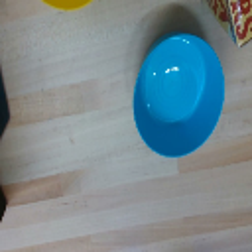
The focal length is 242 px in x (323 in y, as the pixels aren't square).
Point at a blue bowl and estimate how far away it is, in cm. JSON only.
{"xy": [180, 93], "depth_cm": 35.4}
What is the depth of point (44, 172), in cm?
40.4
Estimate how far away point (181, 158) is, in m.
0.395
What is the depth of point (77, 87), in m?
0.350
